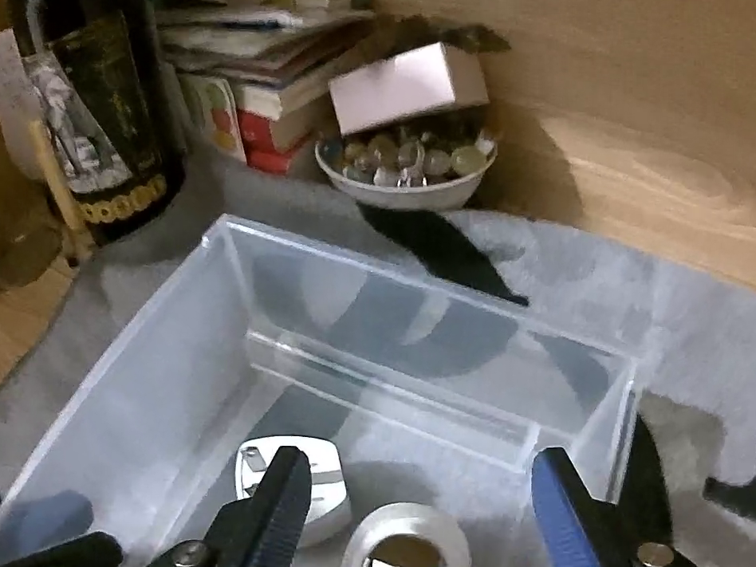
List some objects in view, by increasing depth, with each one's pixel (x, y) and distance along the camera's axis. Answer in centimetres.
- small white plastic case: [329, 513], 15.3 cm
- small white box: [437, 77], 22.3 cm
- white bowl: [454, 194], 25.9 cm

